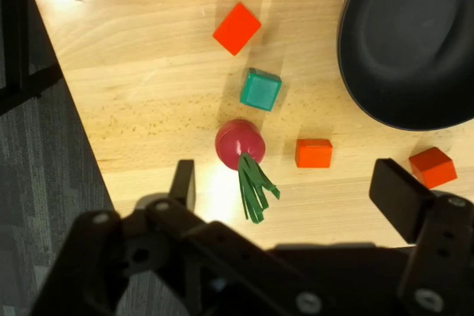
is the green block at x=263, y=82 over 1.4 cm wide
yep
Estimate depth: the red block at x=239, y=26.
27.9 cm
